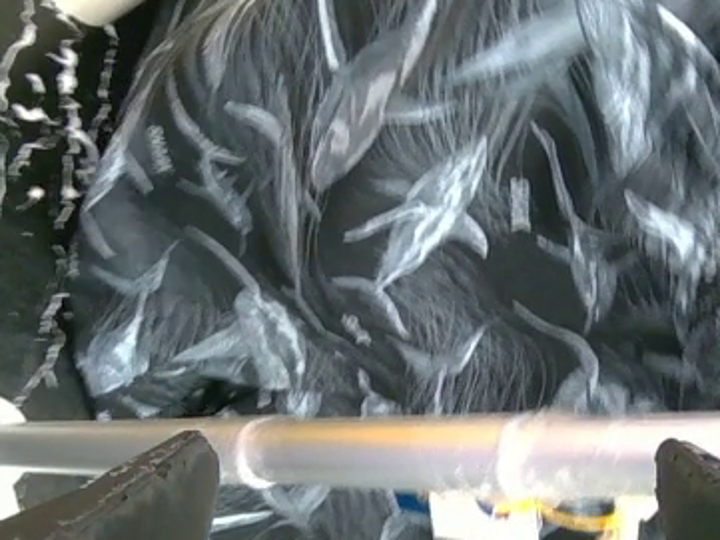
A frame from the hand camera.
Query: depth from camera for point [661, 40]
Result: 25.4 centimeters
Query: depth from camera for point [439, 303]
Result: 30.4 centimeters
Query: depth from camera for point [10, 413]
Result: 43.4 centimeters
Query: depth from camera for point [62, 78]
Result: 51.6 centimeters
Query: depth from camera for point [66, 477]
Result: 47.0 centimeters
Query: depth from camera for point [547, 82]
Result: 27.1 centimeters
